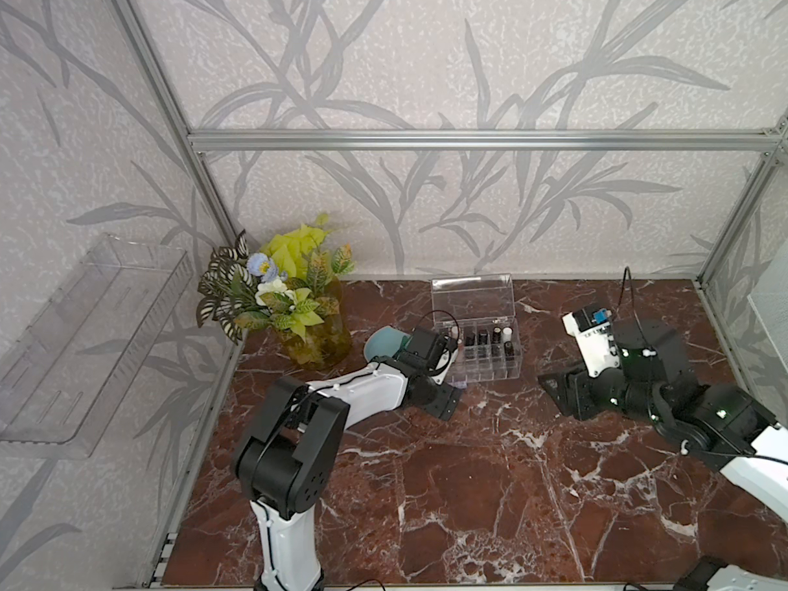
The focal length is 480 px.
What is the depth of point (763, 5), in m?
0.804
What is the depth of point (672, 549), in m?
0.824
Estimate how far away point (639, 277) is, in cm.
125.8
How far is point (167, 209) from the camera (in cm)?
93.9
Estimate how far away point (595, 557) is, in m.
0.812
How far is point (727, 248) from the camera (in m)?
1.166
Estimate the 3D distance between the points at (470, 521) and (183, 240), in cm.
80.4
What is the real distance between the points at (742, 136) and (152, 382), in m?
1.245
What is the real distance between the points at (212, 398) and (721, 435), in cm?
101.0
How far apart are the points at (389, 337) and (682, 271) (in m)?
0.795
